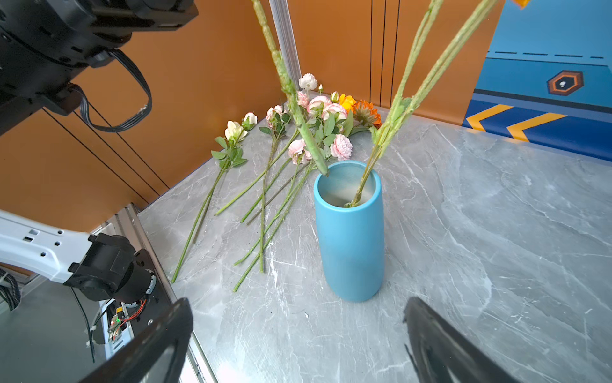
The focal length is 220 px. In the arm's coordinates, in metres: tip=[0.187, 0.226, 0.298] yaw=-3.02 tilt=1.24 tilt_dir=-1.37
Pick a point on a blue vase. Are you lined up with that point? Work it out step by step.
Blue vase: pixel (349, 229)
Spot straight below the gripper: (345, 374)
Offset right in the picture ~ 0.033 m
Offset up in the picture ~ 0.094 m
Picture right, in the arm's axes = (cos(yaw), sin(yaw)) = (cos(-3.02), sin(-3.02)) = (-0.993, -0.121)
Picture up, in the arm's axes = (-sin(yaw), cos(yaw)) = (0.121, -0.993)
Move = offset right * picture right + offset up * picture up = 0.033 * (-0.993, -0.121) + 0.094 * (0.121, -0.993) = (-0.021, -0.097) m
Goal = tip + move = (0.187, 0.226) + (-0.021, -0.097) = (0.166, 0.129) m
Distance to move = sqrt((-0.021)**2 + (-0.097)**2) = 0.099 m
Lined up (within 0.02 m)? 0.099 >= 0.02, so no
